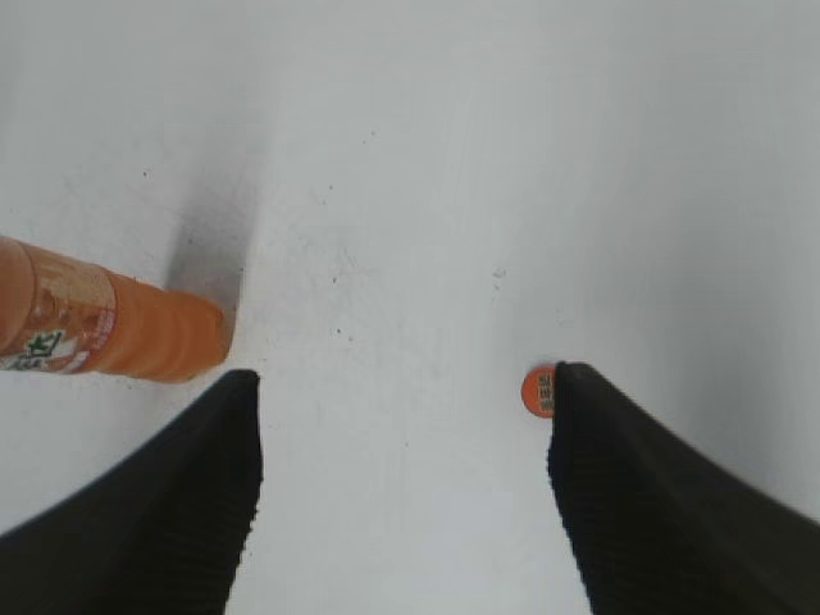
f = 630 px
<question>Tell me whether the small orange cap at column 540, row 383 is left or right of the end effector.</question>
<answer>right</answer>
<question>distance from fingertips to the bottle at column 74, row 317?</question>
<answer>roughly 23.5 cm</answer>
